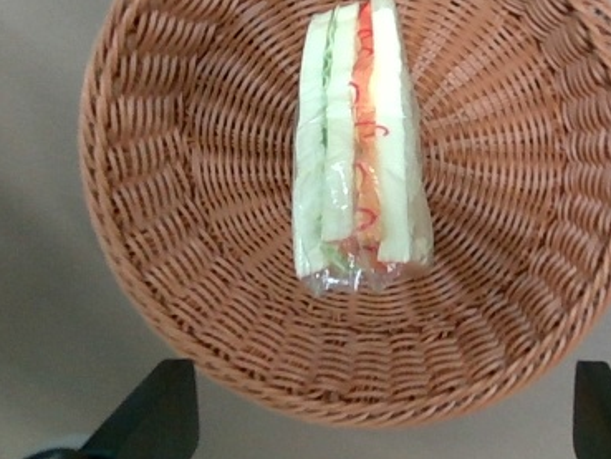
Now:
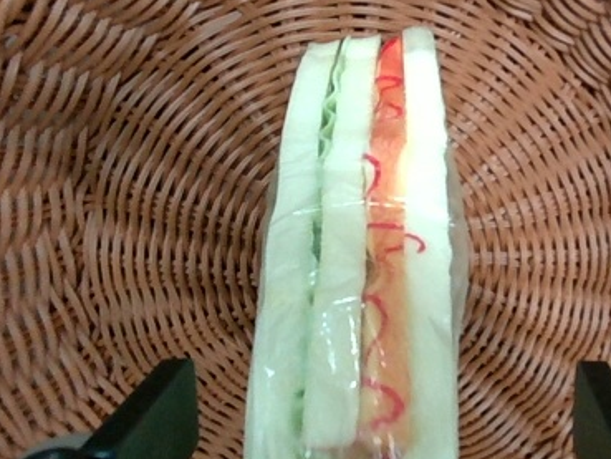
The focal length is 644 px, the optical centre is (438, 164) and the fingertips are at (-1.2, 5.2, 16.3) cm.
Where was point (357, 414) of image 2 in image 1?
[351, 223]
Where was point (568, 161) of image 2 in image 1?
[505, 69]
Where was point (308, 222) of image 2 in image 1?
[318, 126]
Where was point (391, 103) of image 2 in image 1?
[366, 47]
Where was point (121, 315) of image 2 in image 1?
[223, 214]
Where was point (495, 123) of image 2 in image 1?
[448, 50]
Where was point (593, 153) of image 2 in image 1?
[524, 60]
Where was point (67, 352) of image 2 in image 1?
[193, 240]
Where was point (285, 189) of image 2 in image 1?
[304, 109]
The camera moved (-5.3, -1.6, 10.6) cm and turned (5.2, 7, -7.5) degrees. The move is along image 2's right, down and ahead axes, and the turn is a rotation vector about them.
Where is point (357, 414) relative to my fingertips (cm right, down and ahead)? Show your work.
In image 1: (351, 223)
Lens distortion: small
Corrected for the turn = (351, 223) rotated by (-5.2, -7, 7.5) degrees = (257, 267)
Shift in y = 267 − 414 = -147 px
Pixels from centre = 267 − 164 = 103 px
Depth = (focal length × move down − pixels from centre × move ahead) ÷ shift = (644 × (-1.6) − 103 × 10.6) ÷ (-147) = (-1030.4 − 1091.8) ÷ (-147) = -2122.2 ÷ (-147) = 14.4 cm
Right of the camera = (x − centre x) × depth ÷ focal length = (357 − 438) × 14.4 ÷ 644 = -1.8 cm
Down from the camera = (y − centre y) × depth ÷ focal length = (414 − 164) × 14.4 ÷ 644 = 5.6 cm
From the fingertips = (right, down, depth) − fingertips = (-1.8, 5.6, 14.4) − (-1.2, 5.2, 16.3) = (-0.6, 0.4, -1.9) cm
Between the fingers? yes
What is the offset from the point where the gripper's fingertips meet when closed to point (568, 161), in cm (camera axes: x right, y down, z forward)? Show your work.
In image 1: (505, 69)
Lens distortion: small
Corrected for the turn = (505, 69) rotated by (-5.2, -7, 7.5) degrees = (434, 133)
Shift in x = 434 − 568 = -134 px
Pixels from centre = 434 − 438 = -4 px
Depth = (focal length × move right − pixels from centre × move ahead) ÷ shift = (644 × (-5.3) − (-4) × 10.6) ÷ (-134) = (-3413.2 − (-42.4)) ÷ (-134) = -3370.8 ÷ (-134) = 25.2 cm
Right of the camera = (x − centre x) × depth ÷ focal length = (568 − 438) × 25.2 ÷ 644 = 5.1 cm
Down from the camera = (y − centre y) × depth ÷ focal length = (161 − 164) × 25.2 ÷ 644 = -0.1 cm
From the fingertips = (right, down, depth) − fingertips = (5.1, -0.1, 25.2) − (-1.2, 5.2, 16.3) = (6.3, -5.3, 8.9) cm
Between the fingers? no
